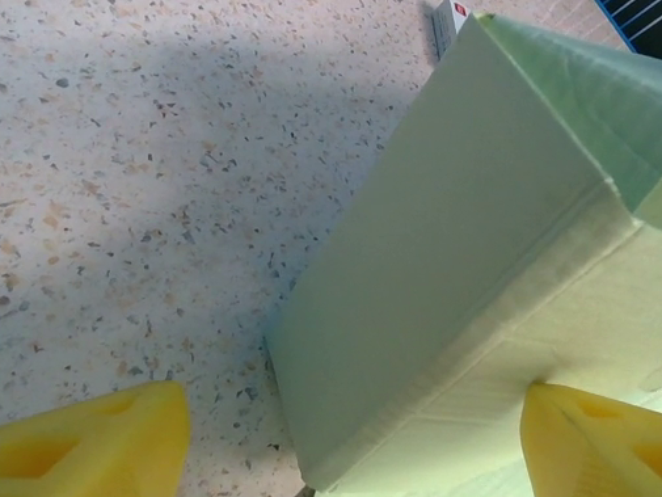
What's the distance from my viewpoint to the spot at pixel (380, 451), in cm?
11
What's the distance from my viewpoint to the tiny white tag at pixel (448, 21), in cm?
28
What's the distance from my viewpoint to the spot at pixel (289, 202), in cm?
18
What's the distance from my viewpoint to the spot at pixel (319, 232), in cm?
18
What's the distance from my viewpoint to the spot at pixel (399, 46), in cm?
26
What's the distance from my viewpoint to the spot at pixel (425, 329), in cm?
9
